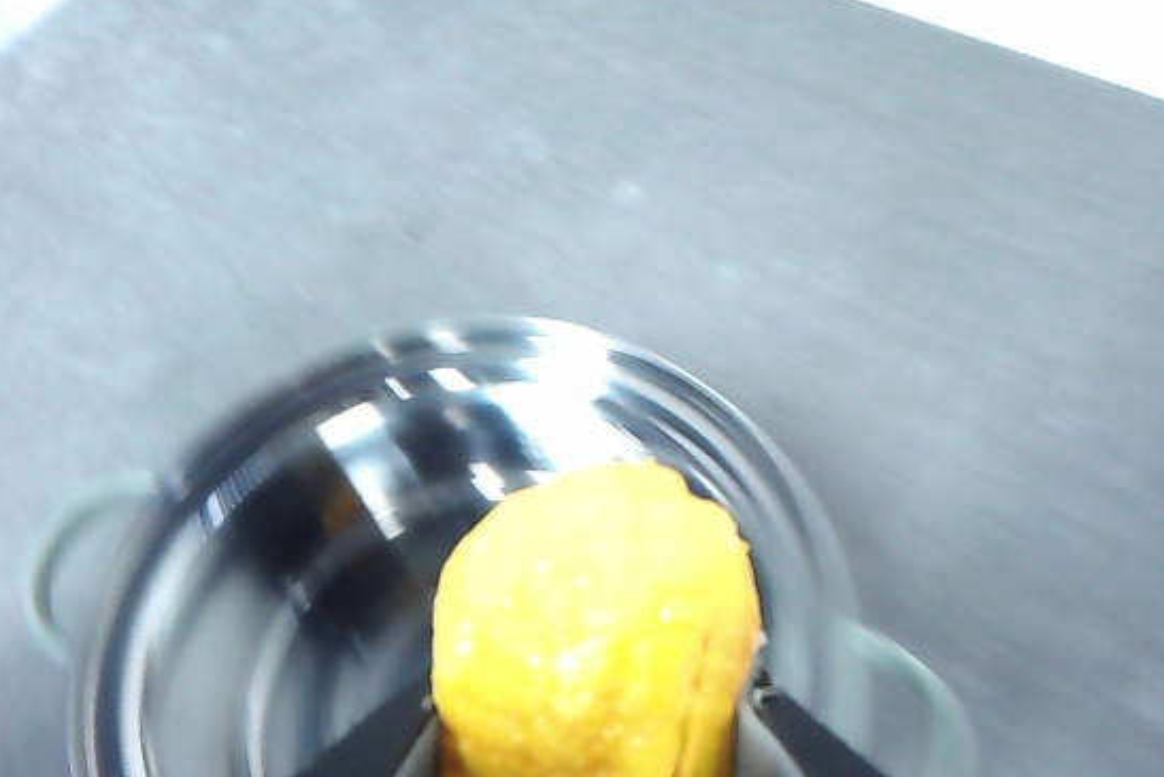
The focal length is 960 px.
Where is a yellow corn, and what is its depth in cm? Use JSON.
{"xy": [599, 622], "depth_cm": 11.1}
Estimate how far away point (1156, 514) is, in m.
0.44
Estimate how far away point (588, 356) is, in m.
0.33
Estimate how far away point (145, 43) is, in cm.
63.8
